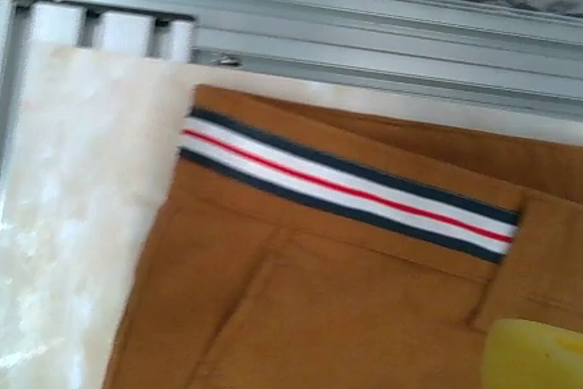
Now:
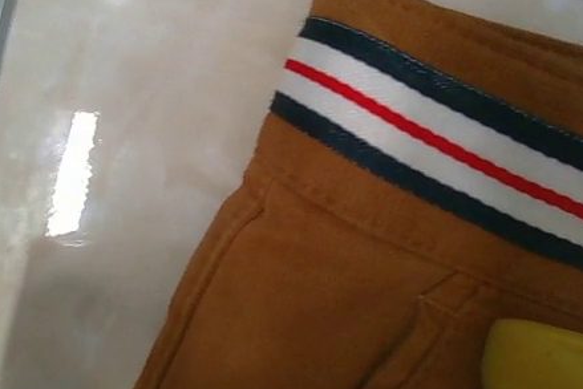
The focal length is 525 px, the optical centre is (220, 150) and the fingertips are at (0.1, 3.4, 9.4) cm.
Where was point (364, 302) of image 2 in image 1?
[241, 249]
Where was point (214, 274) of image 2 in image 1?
[159, 248]
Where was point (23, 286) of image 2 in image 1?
[40, 281]
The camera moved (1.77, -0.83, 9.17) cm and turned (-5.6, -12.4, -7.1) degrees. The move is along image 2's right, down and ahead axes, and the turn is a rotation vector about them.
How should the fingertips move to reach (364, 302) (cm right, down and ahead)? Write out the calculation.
Match in image 1: (241, 249)
Lens distortion: small
Corrected for the turn = (241, 249) rotated by (5.6, 12.4, 7.1) degrees = (347, 208)
Shift in y = 208 − 302 = -94 px
Pixels from centre = 208 − 150 = 58 px
Depth = (focal length × move down − pixels from centre × move ahead) ÷ shift = (525 × (-0.83) − 58 × 9.17) ÷ (-94) = (-435.75 − 531.86) ÷ (-94) = -967.61 ÷ (-94) = 10.3 cm
Right of the camera = (x − centre x) × depth ÷ focal length = (364 − 220) × 10.3 ÷ 525 = 2.8 cm
Down from the camera = (y − centre y) × depth ÷ focal length = (302 − 150) × 10.3 ÷ 525 = 3.0 cm
From the fingertips = (right, down, depth) − fingertips = (2.8, 3.0, 10.3) − (0.1, 3.4, 9.4) = (2.7, -0.4, 0.9) cm
Between the fingers? maybe
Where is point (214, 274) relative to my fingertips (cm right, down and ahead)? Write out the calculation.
Match in image 1: (159, 248)
Lens distortion: small
Corrected for the turn = (159, 248) rotated by (5.6, 12.4, 7.1) degrees = (265, 194)
Shift in y = 194 − 274 = -80 px
Pixels from centre = 194 − 150 = 44 px
Depth = (focal length × move down − pixels from centre × move ahead) ÷ shift = (525 × (-0.83) − 44 × 9.17) ÷ (-80) = (-435.75 − 403.48) ÷ (-80) = -839.23 ÷ (-80) = 10.5 cm
Right of the camera = (x − centre x) × depth ÷ focal length = (214 − 220) × 10.5 ÷ 525 = -0.1 cm
Down from the camera = (y − centre y) × depth ÷ focal length = (274 − 150) × 10.5 ÷ 525 = 2.5 cm
From the fingertips = (right, down, depth) − fingertips = (-0.1, 2.5, 10.5) − (0.1, 3.4, 9.4) = (-0.2, -0.9, 1.1) cm
Between the fingers? maybe
